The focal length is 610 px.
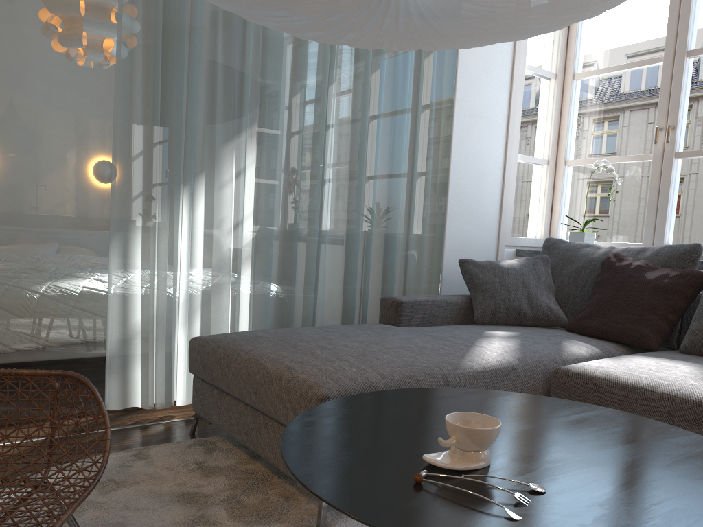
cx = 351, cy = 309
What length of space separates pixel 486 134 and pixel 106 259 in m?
2.24

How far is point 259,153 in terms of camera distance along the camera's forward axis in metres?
2.68

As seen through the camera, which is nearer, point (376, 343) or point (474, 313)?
point (376, 343)

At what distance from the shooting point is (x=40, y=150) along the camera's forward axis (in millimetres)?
2179

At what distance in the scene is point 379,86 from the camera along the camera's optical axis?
9.92ft

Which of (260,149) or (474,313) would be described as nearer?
(260,149)

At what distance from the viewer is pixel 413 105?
3.16 metres

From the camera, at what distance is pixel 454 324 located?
3.02 meters

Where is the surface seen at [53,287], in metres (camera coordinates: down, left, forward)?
(-0.08, 1.11, 2.26)

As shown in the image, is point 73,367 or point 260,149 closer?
point 73,367

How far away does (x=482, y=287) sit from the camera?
3007 mm

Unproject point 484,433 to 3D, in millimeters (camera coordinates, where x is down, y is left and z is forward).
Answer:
(195, -208, 952)

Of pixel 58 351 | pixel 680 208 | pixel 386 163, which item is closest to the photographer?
pixel 58 351

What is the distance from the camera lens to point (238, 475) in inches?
80.6

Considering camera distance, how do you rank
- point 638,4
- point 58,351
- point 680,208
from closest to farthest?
point 58,351, point 638,4, point 680,208

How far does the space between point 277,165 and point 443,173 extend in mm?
1043

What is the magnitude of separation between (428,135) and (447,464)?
2.59m

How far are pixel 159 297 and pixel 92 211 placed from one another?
424 mm

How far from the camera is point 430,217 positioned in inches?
131

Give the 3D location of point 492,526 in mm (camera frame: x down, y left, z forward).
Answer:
(276, -179, 771)

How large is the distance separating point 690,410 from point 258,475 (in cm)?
137

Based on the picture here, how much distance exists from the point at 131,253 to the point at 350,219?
1084mm

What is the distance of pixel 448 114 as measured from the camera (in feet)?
10.9
